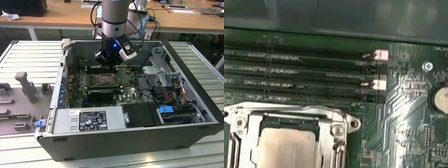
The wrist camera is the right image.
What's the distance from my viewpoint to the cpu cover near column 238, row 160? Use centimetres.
The depth is 20.7 centimetres.
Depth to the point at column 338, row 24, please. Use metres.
Estimated at 0.202 metres.
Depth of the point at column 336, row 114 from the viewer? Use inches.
I'd estimate 8.7 inches.
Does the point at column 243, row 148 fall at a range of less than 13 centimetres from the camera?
No.
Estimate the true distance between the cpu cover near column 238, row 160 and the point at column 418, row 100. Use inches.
It's about 5.4 inches.
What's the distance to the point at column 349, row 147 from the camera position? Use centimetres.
Roughly 22.4 centimetres from the viewpoint.
